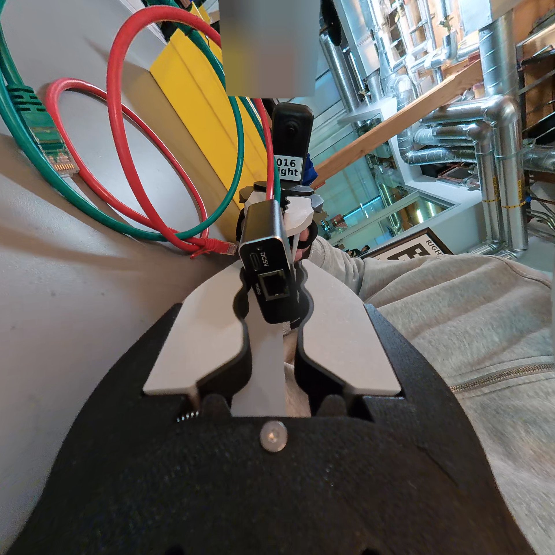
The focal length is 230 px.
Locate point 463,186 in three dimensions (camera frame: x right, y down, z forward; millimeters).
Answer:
(2542, -1248, 3188)

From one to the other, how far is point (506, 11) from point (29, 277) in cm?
315.3

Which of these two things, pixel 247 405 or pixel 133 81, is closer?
pixel 247 405

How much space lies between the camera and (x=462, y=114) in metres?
2.27

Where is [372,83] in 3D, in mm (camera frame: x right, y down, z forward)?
(1737, -3551, 4273)

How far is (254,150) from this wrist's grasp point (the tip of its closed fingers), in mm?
295

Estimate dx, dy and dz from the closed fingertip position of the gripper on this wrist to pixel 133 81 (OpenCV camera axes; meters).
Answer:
(-0.171, -0.224, 0.134)

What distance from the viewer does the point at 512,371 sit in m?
0.24

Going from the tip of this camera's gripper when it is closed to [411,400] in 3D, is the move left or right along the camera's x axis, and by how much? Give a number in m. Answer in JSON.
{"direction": "right", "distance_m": 0.036}

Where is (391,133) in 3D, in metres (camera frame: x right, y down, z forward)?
(1.280, -1.607, 2.608)

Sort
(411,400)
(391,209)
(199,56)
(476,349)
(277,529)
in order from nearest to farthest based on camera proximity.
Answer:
(277,529), (411,400), (476,349), (199,56), (391,209)

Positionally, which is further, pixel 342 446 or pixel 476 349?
pixel 476 349

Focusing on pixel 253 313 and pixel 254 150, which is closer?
pixel 253 313

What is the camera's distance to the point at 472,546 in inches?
1.45

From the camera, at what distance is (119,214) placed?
15.7 centimetres

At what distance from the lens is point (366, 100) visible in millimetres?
4693

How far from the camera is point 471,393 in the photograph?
253 mm

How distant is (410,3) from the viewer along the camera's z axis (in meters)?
3.33

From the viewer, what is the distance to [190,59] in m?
0.33

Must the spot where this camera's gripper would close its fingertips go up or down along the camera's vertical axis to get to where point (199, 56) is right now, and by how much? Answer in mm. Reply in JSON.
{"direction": "up", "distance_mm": 297}

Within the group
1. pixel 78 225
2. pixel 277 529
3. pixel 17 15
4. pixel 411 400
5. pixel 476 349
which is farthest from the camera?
pixel 476 349

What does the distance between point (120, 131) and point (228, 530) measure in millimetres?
155

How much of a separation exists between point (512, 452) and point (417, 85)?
4485 mm

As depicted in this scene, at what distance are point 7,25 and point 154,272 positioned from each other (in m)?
0.18

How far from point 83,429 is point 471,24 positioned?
3221 mm

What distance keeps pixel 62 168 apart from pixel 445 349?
388 millimetres

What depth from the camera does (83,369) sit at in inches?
3.83
